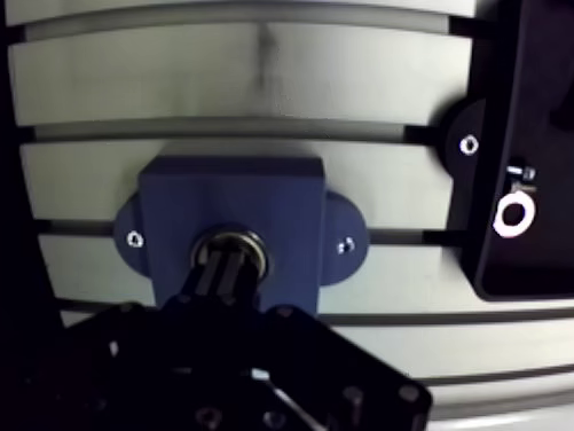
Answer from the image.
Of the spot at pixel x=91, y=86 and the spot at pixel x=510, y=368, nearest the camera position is the spot at pixel x=91, y=86.
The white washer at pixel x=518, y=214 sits 190 mm from the camera.
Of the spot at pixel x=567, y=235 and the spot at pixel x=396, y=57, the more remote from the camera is the spot at pixel x=567, y=235.
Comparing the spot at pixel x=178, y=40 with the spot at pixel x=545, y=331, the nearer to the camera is the spot at pixel x=178, y=40.
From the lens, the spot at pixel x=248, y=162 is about 182 mm away.
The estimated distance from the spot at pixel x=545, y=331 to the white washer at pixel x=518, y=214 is 94 mm.
